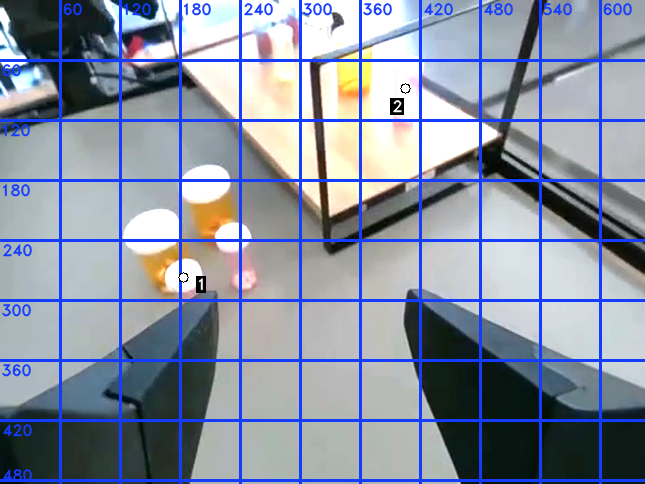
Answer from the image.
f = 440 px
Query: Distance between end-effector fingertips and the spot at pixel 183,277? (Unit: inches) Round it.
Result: 9
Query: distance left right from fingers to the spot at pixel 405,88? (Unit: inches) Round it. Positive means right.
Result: 4
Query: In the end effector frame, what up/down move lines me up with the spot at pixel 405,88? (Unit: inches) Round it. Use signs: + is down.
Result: -2
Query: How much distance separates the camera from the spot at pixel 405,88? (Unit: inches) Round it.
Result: 16
